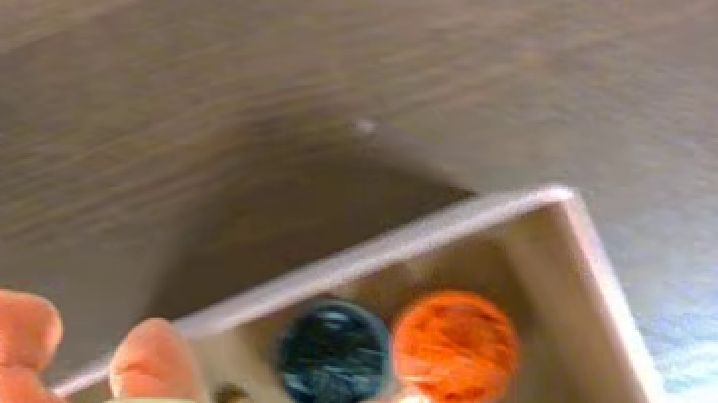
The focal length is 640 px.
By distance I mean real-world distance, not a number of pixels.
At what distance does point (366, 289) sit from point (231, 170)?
3.42 inches

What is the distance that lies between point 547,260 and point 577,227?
0.020 metres

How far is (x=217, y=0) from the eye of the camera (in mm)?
309

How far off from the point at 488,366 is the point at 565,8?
0.550 ft

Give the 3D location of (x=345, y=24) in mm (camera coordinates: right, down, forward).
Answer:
(-8, -84, 311)

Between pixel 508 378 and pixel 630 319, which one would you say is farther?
pixel 630 319

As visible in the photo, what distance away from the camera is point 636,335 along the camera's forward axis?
0.313 meters

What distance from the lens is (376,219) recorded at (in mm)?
308

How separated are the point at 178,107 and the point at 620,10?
0.211m

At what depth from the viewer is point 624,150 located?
0.315m

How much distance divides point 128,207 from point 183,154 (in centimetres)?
3.8

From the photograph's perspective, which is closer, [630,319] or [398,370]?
[398,370]

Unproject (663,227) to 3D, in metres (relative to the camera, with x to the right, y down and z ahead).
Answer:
(0.137, 0.012, 0.315)

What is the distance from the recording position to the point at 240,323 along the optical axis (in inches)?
11.90

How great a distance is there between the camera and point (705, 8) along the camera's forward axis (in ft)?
1.047

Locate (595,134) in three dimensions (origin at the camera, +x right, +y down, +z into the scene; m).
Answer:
(0.106, -0.030, 0.315)

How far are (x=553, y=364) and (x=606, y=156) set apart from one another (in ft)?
0.325

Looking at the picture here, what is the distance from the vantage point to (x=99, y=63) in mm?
305

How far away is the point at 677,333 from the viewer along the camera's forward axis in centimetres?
31.4

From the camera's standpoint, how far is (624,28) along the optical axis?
31.7cm
